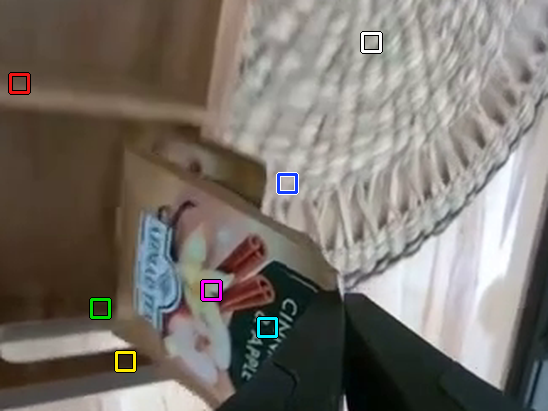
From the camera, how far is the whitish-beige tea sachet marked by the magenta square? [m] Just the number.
0.133
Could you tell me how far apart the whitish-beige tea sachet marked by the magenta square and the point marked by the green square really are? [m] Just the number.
0.073
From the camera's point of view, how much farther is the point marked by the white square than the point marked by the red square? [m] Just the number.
0.111
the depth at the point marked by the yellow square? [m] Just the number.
0.166
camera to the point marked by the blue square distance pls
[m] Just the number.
0.254
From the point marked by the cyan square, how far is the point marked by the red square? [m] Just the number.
0.086
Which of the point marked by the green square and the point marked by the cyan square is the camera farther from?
point marked by the green square
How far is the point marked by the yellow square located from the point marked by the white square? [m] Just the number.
0.172
